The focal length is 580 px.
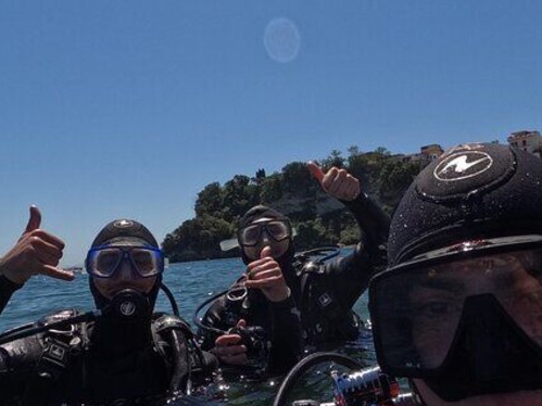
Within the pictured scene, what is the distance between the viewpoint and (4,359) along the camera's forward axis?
356 centimetres

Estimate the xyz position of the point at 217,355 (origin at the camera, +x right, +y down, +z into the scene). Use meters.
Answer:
(-0.42, 1.22, 4.67)

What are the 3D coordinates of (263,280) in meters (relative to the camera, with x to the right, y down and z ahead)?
(-0.04, 0.51, 3.78)

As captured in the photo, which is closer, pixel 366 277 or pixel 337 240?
pixel 366 277

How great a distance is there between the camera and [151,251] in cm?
427

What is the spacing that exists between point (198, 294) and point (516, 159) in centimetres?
1612

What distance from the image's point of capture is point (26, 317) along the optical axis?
12.7 meters

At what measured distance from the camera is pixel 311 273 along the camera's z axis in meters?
5.86

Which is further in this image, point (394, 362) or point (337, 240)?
point (337, 240)

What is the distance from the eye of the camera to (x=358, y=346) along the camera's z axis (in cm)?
602

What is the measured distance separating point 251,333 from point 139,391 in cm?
140

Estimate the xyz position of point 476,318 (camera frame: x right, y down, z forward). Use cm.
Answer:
(42, 24, 117)

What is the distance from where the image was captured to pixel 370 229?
4.96 m

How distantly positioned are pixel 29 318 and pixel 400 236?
12.5 meters

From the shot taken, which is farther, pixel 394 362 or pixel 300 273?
pixel 300 273

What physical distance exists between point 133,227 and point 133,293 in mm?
930

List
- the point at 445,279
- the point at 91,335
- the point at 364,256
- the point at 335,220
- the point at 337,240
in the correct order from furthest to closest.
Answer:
1. the point at 335,220
2. the point at 337,240
3. the point at 364,256
4. the point at 91,335
5. the point at 445,279

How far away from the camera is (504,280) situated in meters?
1.18

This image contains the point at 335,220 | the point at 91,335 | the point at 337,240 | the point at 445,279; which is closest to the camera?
the point at 445,279

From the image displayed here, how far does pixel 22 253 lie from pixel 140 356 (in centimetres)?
131

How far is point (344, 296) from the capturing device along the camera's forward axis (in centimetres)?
576

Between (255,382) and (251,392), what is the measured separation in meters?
0.19

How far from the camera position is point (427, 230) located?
49.8 inches
